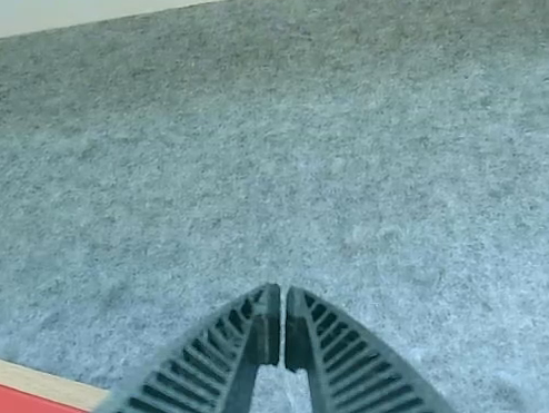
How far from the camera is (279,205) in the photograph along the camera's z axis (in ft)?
0.85

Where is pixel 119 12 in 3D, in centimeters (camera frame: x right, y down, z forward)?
(-11.5, -14.5, 38.6)

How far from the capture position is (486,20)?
0.31m

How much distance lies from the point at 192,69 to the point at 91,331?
7.02 inches

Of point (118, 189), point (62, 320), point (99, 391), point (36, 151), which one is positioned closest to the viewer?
point (99, 391)

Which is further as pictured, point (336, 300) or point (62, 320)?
point (62, 320)

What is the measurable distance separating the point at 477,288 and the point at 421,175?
0.07 meters

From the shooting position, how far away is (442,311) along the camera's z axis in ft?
0.69

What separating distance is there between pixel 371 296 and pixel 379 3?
214mm

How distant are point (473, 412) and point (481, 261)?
6.5 cm

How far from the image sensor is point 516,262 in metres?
0.21

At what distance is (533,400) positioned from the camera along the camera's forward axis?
18.3 cm

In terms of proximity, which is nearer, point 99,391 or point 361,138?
point 99,391

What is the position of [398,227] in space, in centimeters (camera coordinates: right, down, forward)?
(6.0, 1.0, 23.7)

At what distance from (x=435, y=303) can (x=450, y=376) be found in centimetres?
3.1

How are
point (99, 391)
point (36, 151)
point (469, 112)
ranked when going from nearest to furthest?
point (99, 391) < point (469, 112) < point (36, 151)

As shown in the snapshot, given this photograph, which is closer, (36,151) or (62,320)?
(62,320)

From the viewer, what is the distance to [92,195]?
289 millimetres

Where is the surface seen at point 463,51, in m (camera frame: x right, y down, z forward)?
(0.114, -0.093, 0.295)

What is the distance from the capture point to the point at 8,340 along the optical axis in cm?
24.7

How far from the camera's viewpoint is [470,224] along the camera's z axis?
0.23 metres

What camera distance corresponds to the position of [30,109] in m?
0.34

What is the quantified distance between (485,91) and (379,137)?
0.07m
